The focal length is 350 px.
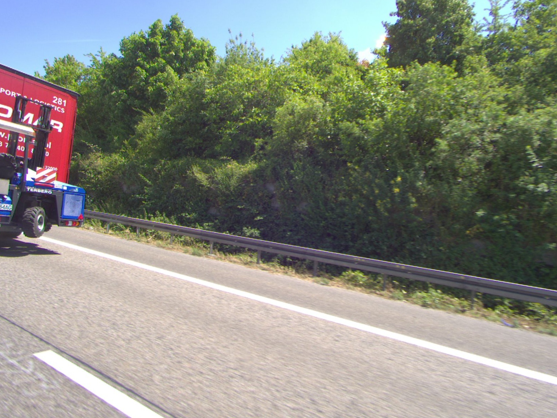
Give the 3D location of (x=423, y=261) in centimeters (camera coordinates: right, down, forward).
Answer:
(445, 157, 1073)

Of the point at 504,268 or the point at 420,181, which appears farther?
the point at 420,181

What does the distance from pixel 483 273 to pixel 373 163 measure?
15.7 ft

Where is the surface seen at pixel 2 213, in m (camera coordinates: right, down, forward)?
(-4.91, 0.08, 6.09)

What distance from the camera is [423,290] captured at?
10069 mm

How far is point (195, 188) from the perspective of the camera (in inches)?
641

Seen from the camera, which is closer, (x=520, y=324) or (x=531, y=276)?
(x=520, y=324)

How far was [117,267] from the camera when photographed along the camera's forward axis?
307 inches

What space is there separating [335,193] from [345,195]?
569 millimetres

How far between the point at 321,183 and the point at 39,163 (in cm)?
922

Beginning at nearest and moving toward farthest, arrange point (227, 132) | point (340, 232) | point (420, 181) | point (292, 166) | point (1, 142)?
point (1, 142) < point (420, 181) < point (340, 232) < point (292, 166) < point (227, 132)

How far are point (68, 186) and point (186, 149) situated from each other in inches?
492

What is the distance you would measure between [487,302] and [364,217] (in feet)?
13.6

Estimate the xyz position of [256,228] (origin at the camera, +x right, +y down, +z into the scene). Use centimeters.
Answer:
(-89, 76, 1391)

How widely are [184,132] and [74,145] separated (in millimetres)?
11719

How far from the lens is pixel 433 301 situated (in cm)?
775

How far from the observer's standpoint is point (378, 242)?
38.2ft

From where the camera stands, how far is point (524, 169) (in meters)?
10.4

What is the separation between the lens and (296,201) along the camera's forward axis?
536 inches

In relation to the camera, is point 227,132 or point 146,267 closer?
point 146,267

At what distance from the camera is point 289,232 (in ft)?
44.0

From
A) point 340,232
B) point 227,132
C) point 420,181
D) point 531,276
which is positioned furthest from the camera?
point 227,132

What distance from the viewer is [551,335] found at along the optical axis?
6.58m
